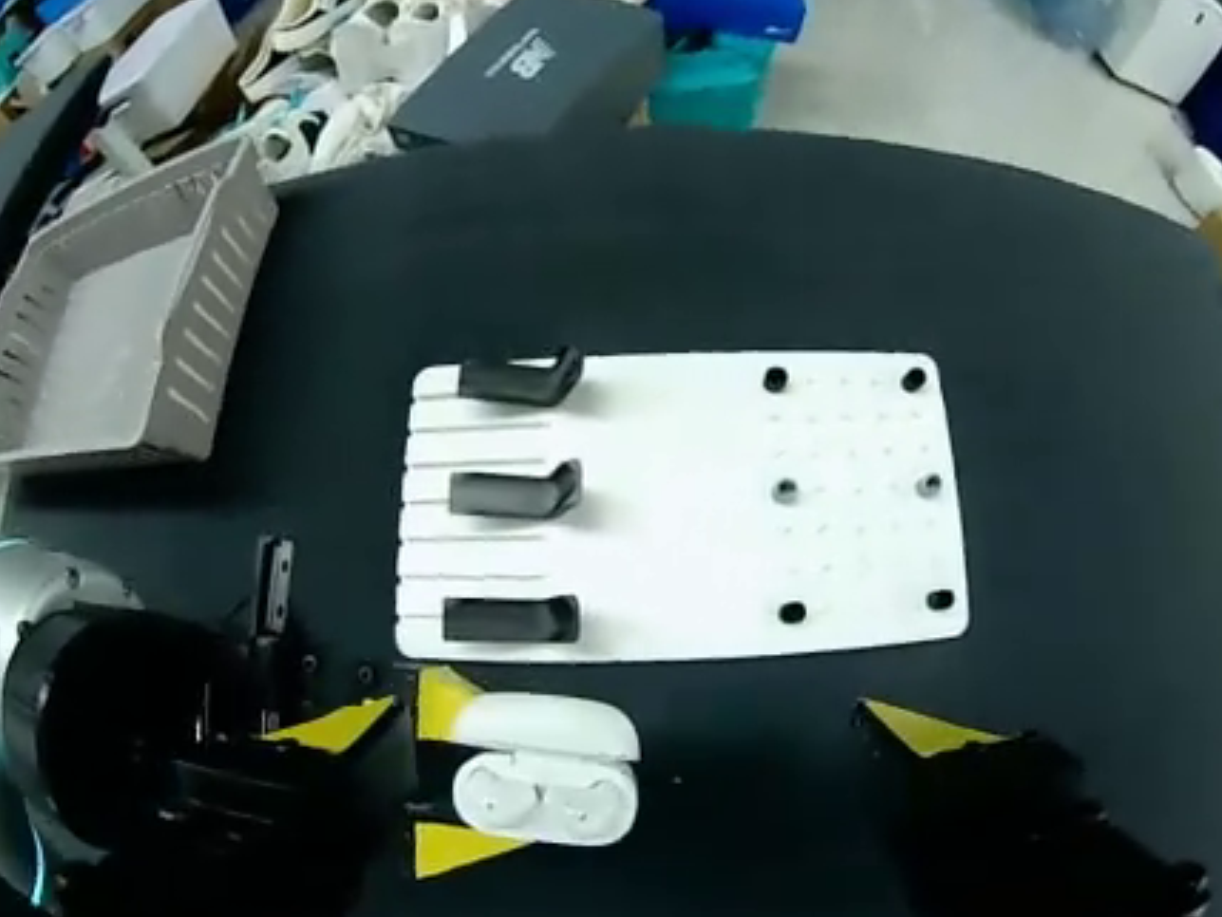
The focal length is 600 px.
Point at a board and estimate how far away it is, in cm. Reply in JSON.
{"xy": [679, 508], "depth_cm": 29.9}
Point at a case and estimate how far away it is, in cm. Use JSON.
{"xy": [542, 793], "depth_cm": 14.2}
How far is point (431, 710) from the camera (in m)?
0.15
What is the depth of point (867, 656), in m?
0.28
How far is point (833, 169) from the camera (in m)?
0.36
